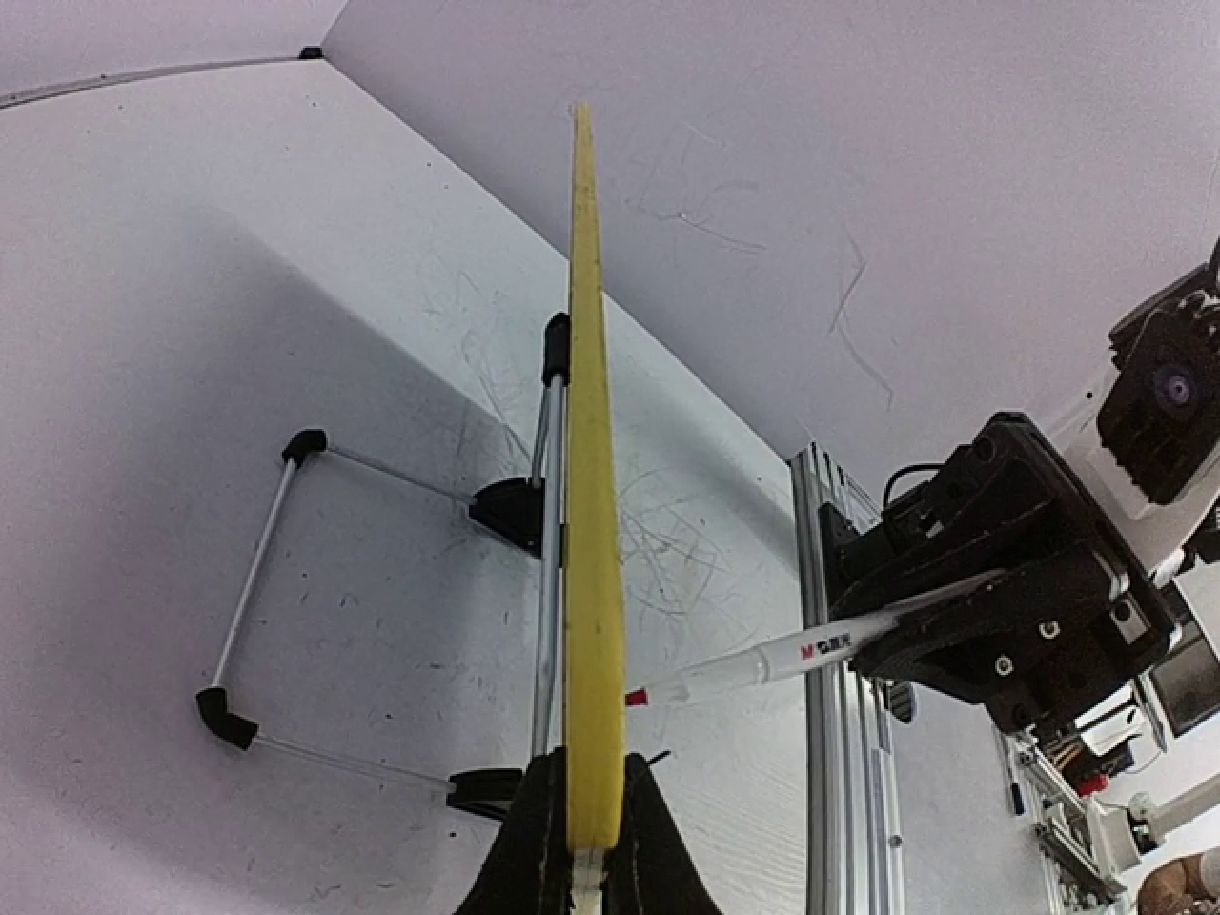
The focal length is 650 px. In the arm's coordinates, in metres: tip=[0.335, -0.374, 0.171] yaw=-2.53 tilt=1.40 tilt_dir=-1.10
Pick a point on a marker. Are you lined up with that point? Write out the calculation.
Marker: pixel (790, 656)
Spot straight below the gripper: (297, 886)
Error right in the picture ≈ 0.051 m
Error up in the picture ≈ 0.038 m
Picture right, in the arm's axes = (cos(yaw), sin(yaw)) = (cos(-2.53), sin(-2.53)) = (-0.819, -0.574)
Picture up, in the arm's axes = (-sin(yaw), cos(yaw)) = (0.574, -0.819)
Move = error right × picture right + error up × picture up = 0.051 × (-0.819, -0.574) + 0.038 × (0.574, -0.819) = (-0.020, -0.060) m
Goal = tip + move = (0.335, -0.374) + (-0.020, -0.060) = (0.315, -0.434) m
Distance to move = √((-0.020)² + (-0.060)²) = 0.063 m
Lined up (within 0.02 m)? 0.063 ≥ 0.02, so no
